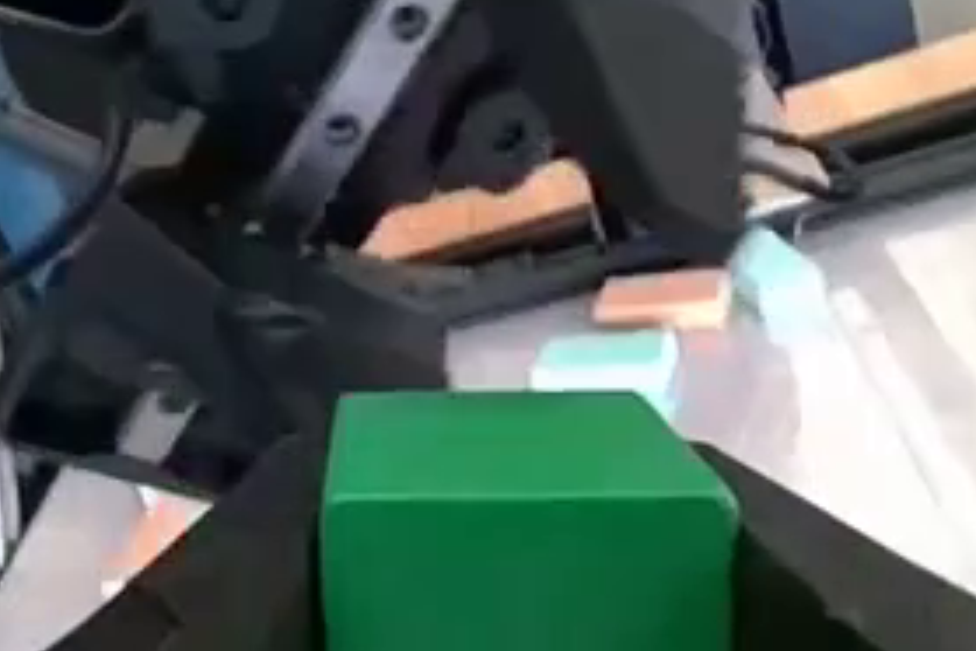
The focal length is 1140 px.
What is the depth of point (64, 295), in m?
0.18
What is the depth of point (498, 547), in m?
0.08
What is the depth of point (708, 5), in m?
0.13
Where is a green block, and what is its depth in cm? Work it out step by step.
Pixel: (526, 523)
Edge pixels: (327, 628), (729, 628)
Size in the image = 729 − 327 = 402 px
Actual size ≈ 2.9 cm
Depth = focal length × actual size ÷ size in the image = 1140 × 2.9 ÷ 402 = 8.2 cm
